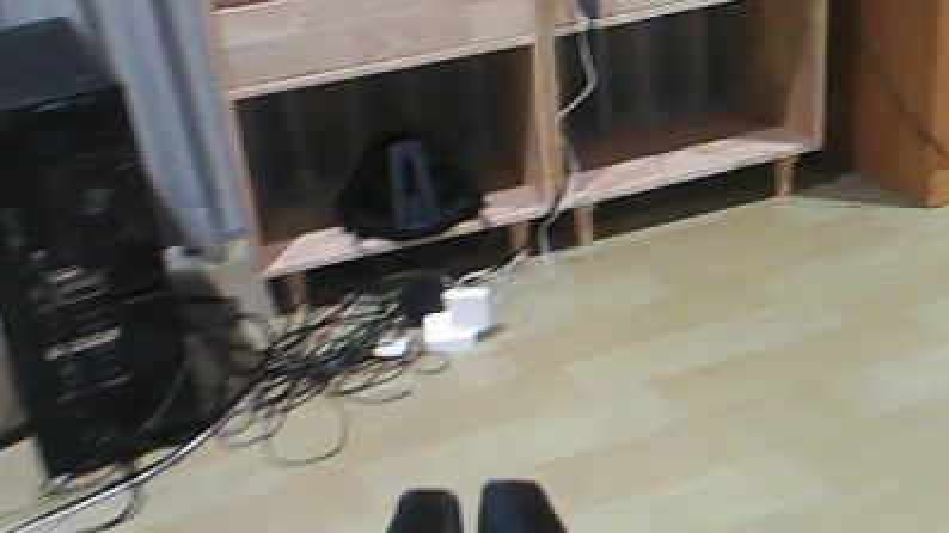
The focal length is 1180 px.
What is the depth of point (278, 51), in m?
2.008
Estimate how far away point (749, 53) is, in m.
2.633
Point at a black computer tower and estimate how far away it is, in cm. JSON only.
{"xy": [27, 101], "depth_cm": 162.9}
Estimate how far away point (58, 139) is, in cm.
164.4
